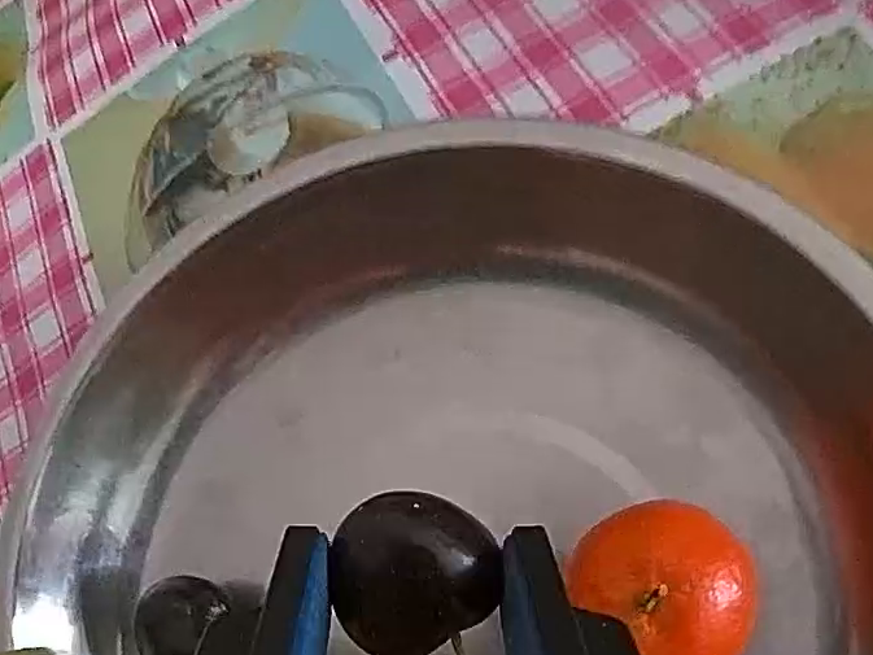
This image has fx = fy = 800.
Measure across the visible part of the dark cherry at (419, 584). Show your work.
Actual span ≈ 2.6 cm
Edges: (367, 501), (453, 639)
Span in pixels = √((453 − 367)² + (639 − 501)²) = 163 px
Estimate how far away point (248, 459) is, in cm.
20.5
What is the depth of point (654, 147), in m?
0.161
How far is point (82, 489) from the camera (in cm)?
19.7
